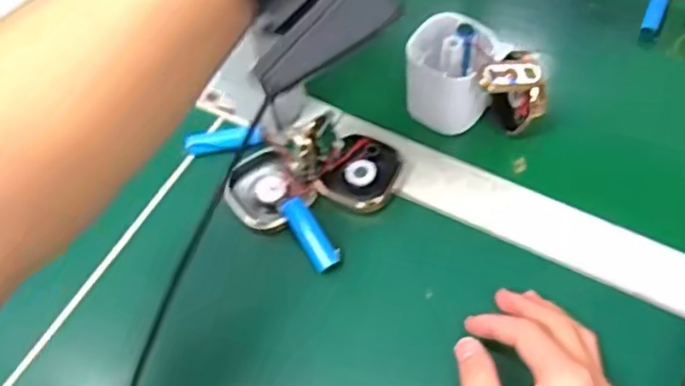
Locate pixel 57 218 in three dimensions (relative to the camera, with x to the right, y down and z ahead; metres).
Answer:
(-0.103, 0.009, 0.262)

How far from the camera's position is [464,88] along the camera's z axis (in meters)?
0.432

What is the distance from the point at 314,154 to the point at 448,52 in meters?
0.113

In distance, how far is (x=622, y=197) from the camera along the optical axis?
91.1 cm

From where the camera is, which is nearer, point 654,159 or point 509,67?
point 509,67

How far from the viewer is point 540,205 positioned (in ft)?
1.445

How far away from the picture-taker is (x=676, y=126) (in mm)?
858

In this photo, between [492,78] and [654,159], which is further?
[654,159]

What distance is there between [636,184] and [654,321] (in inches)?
21.65

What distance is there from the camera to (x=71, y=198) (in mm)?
262

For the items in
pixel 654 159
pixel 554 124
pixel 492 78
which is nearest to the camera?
pixel 492 78

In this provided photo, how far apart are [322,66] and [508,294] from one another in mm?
188

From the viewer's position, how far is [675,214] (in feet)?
2.804

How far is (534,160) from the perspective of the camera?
984mm

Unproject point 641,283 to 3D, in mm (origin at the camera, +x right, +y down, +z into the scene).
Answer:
(195, 58, 405)

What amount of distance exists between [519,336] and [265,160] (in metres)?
0.213

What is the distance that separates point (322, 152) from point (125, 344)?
170 millimetres

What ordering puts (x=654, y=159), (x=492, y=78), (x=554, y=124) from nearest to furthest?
(x=492, y=78)
(x=654, y=159)
(x=554, y=124)

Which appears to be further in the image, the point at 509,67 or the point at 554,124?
the point at 554,124

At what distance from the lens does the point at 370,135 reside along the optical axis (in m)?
0.470

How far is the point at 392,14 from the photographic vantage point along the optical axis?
284 millimetres

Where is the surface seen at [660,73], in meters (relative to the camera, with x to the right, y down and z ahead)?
(0.447, -0.168, 0.870)

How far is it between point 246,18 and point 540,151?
78.4 centimetres
